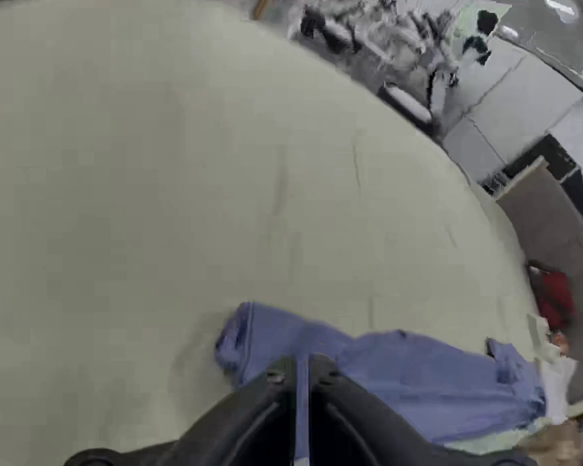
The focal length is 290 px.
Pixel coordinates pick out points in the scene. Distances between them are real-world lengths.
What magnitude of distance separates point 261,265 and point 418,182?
517mm

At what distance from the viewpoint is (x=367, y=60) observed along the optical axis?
2.935m

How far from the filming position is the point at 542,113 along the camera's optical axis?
6.582 ft

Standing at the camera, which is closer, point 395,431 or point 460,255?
point 395,431

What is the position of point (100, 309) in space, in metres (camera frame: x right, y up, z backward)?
(-0.131, -0.052, -0.163)

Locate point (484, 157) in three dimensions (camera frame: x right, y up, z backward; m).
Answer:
(2.114, 0.841, -2.607)

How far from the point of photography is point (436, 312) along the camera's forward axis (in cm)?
37.7

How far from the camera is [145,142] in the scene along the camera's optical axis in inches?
10.36

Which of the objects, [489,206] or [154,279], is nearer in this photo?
[154,279]

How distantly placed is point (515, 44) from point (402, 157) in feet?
12.332

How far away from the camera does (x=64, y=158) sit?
201 millimetres

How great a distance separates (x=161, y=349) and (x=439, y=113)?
9.758ft

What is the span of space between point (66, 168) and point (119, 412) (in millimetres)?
200

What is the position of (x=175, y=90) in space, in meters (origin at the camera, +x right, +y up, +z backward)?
(-0.159, 0.192, -0.336)

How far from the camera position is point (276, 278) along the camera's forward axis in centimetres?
26.0

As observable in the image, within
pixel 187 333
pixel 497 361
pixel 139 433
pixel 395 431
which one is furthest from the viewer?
pixel 497 361

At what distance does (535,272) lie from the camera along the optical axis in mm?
894

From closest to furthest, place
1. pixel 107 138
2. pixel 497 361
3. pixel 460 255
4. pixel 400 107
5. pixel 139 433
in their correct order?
1. pixel 139 433
2. pixel 107 138
3. pixel 497 361
4. pixel 460 255
5. pixel 400 107

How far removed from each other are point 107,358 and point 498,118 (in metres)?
3.662

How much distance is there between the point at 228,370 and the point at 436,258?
415mm

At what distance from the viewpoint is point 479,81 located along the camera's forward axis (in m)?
2.827

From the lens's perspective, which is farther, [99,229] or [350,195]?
[350,195]

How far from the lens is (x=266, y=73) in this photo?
0.515 metres
